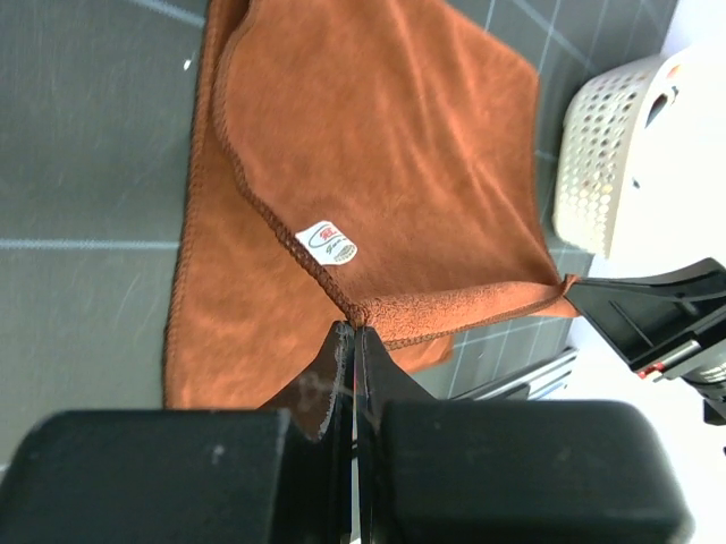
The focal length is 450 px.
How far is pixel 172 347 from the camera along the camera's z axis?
0.804 feet

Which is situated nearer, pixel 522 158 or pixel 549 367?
pixel 522 158

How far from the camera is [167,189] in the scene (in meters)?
0.219

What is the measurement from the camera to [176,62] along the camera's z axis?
20.4 cm

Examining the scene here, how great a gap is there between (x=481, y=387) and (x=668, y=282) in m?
0.273

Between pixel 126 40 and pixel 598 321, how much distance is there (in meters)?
0.365

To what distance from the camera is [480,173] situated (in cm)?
38.4

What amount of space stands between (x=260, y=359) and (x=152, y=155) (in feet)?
0.469

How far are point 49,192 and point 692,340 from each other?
413 mm

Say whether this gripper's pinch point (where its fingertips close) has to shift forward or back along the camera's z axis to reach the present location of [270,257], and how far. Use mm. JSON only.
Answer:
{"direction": "forward", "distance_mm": 120}

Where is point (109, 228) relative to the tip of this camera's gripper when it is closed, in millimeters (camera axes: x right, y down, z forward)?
(-115, -40, 56)

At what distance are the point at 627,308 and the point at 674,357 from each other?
0.048m

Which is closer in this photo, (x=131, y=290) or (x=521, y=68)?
(x=131, y=290)

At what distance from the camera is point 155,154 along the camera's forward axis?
0.210 metres

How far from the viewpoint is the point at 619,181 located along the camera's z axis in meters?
0.439

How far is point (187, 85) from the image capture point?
210 mm

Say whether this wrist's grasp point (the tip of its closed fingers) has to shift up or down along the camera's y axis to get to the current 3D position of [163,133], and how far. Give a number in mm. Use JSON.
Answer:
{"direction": "up", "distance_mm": 85}

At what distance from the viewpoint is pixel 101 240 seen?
8.08 inches

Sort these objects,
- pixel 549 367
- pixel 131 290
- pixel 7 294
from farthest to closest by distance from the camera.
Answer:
pixel 549 367
pixel 131 290
pixel 7 294

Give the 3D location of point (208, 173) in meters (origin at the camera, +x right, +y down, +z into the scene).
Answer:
(-0.080, -0.052, 0.229)

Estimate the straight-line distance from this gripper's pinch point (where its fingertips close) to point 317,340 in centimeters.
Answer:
17.7

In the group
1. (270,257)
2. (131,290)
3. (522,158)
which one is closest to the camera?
(131,290)

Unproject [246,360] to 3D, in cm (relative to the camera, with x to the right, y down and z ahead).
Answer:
(-7.5, 5.5, 28.4)

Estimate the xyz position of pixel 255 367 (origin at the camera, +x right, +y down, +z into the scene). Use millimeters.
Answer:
(-71, 61, 291)

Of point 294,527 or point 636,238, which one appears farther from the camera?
point 636,238

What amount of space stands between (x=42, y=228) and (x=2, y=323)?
1.74 inches

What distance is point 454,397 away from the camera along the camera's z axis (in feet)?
1.708
